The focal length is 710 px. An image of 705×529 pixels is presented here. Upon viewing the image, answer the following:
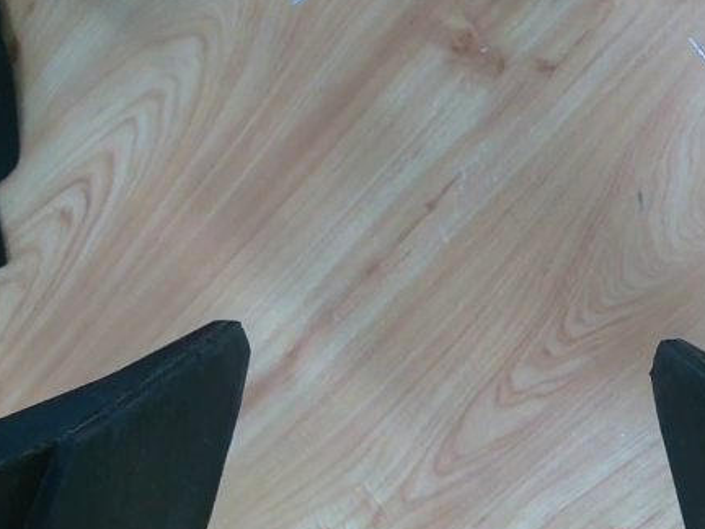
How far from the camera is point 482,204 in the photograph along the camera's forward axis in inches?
11.83

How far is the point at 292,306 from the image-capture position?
0.325m

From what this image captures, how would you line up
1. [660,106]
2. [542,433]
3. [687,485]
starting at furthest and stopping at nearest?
[542,433] > [660,106] > [687,485]

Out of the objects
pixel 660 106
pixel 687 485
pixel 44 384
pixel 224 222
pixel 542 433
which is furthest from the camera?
pixel 44 384

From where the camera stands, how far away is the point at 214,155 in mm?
327

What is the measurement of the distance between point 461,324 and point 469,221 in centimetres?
4.5

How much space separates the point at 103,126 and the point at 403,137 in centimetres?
13.8

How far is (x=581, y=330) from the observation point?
29.5 centimetres

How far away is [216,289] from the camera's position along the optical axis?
0.333 metres

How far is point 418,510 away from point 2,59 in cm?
27.4

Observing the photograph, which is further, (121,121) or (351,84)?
(121,121)

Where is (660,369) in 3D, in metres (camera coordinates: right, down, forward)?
(0.064, 0.022, 0.138)

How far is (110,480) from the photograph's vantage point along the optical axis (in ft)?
0.325

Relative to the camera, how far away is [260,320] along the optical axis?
12.98 inches

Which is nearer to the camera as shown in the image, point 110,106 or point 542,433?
point 542,433

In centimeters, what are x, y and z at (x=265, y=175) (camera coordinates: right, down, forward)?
(-3.7, -4.0, 32.2)

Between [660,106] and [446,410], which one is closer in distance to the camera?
[660,106]

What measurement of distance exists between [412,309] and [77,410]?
220 mm

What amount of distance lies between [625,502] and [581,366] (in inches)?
2.53

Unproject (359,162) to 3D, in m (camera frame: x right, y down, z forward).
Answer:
(0.004, -0.045, 0.311)

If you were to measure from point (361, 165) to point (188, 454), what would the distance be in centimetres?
20.3

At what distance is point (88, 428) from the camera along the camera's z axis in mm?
95

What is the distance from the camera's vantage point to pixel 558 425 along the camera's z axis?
0.302 metres
